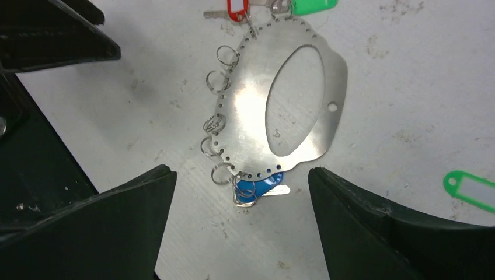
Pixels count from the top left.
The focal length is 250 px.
Copying the photo's arrangement of the green tag at (471, 189) and the blue tag at (267, 184) onto a shelf, which side would the green tag at (471, 189) occupy, left or right? -> right
Pulling the green tag at (471, 189) to centre it in the picture: is the leading edge its left or right side? -> left
